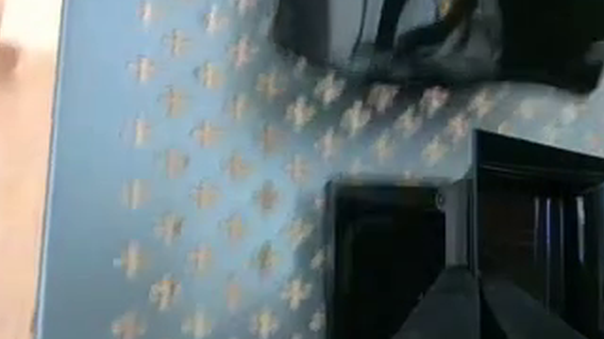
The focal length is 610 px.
Which sits in front relative to the camera, pixel (189,176) or the small square plate at (546,242)? Answer: Should be the small square plate at (546,242).
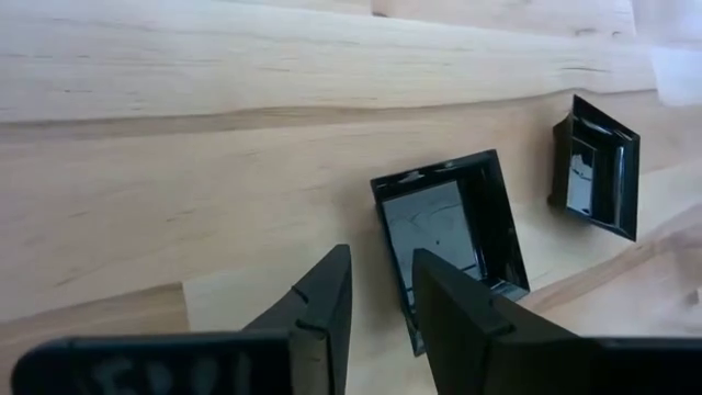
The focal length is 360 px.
Which sits in front relative to the camera, the square black plate at (450,237) or the tilted dish at (595,166)? Answer: Should be the square black plate.
